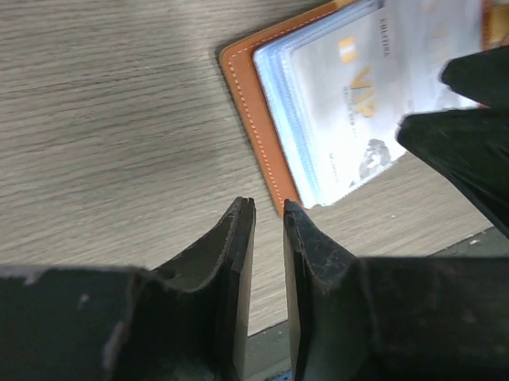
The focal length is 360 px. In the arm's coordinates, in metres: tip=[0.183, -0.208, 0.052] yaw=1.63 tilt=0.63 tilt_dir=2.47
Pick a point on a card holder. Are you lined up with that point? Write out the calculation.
Card holder: pixel (501, 19)
Spot straight below the gripper: (235, 171)
Error right in the image ≈ 0.158 m
Error up in the image ≈ 0.070 m
Image right, in the arm's axes = (cos(yaw), sin(yaw)) = (cos(1.63), sin(1.63)) = (-0.059, 0.998)
Image up, in the arm's axes = (-sin(yaw), cos(yaw)) = (-0.998, -0.059)
Move = error right * image right + error up * image up = 0.158 * (-0.059, 0.998) + 0.070 * (-0.998, -0.059) = (-0.079, 0.154) m
New position = tip + move = (0.183, -0.208) + (-0.079, 0.154) = (0.104, -0.054) m
Distance to move = sqrt((-0.079)^2 + 0.154^2) = 0.173 m
Lined up (within 0.02 m)? 0.173 >= 0.02, so no
